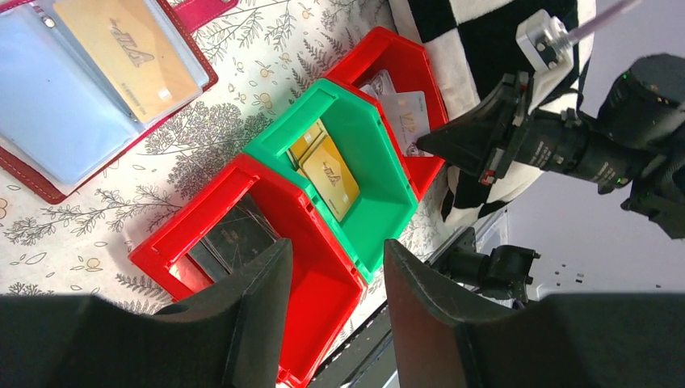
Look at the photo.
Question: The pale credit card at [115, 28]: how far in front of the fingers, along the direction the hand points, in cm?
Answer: About 16.3 centimetres

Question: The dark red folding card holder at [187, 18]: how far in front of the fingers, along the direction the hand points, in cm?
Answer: About 21.4 centimetres

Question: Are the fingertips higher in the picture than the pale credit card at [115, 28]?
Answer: No

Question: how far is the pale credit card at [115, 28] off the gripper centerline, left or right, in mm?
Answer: Left 159 millimetres

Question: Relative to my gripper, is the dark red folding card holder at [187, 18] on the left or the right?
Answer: Left

